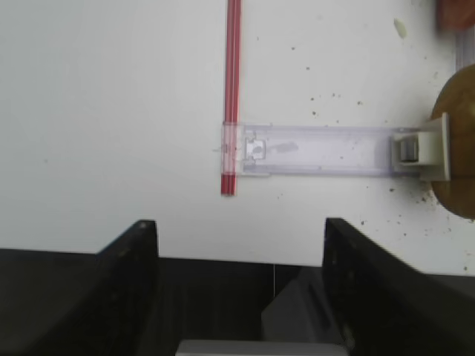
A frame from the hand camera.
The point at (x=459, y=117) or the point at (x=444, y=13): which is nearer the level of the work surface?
The point at (x=444, y=13).
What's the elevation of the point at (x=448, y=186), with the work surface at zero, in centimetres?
4.5cm.
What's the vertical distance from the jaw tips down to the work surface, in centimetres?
14.8cm.
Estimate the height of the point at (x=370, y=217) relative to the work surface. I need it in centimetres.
0.0cm.
